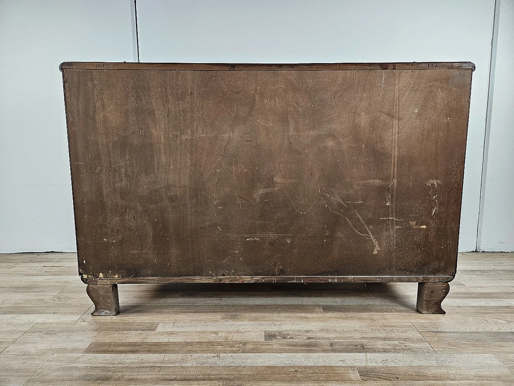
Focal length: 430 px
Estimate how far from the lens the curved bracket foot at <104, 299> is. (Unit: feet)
Roughly 5.1ft
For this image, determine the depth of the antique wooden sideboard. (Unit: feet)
Roughly 4.8ft
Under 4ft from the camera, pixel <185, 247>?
No
